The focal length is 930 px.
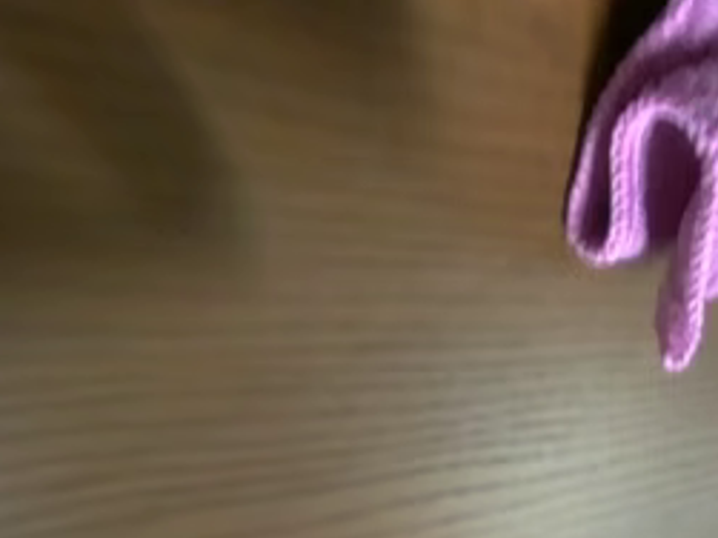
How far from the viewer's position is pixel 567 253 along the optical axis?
0.563 ft

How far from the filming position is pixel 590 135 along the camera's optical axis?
16.1 cm

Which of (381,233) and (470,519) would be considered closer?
(381,233)

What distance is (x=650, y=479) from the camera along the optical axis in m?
0.223

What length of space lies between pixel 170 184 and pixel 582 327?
0.095 metres

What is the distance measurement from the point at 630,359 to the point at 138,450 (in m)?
0.113

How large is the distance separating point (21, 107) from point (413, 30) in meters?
0.053

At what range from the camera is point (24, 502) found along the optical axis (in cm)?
12.0

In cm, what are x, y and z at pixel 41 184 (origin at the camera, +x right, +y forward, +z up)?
(-3.4, 10.9, 0.9)

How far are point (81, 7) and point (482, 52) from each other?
60 millimetres

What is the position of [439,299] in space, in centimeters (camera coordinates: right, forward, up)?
(1.4, 15.4, -0.5)

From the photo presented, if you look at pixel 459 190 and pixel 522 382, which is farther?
pixel 522 382

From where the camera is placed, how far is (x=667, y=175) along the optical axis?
0.518 feet

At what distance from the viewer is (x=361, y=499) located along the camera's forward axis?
158 millimetres

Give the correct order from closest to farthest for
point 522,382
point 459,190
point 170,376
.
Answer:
point 170,376 < point 459,190 < point 522,382

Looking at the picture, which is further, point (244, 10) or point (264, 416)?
point (264, 416)

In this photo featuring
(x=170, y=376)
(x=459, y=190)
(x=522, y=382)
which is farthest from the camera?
(x=522, y=382)

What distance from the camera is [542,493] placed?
19.3 cm

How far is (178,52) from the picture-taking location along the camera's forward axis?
114 millimetres

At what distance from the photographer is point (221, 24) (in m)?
0.116

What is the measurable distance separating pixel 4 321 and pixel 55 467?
0.021 metres

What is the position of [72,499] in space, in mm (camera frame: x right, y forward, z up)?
(-36, 124, -30)

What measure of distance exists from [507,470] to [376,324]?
0.055 metres
